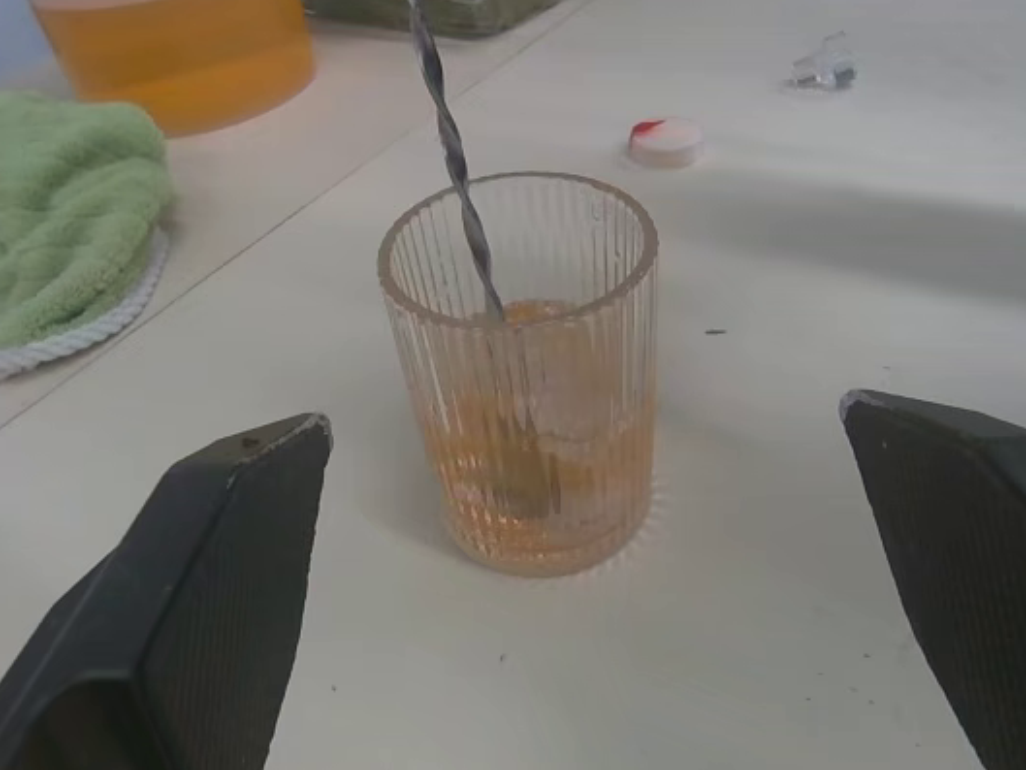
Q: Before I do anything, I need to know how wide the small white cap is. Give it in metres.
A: 0.037 meters
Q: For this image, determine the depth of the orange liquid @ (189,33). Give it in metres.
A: 0.447 meters
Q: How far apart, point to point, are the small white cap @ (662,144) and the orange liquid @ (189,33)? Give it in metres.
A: 0.284 meters
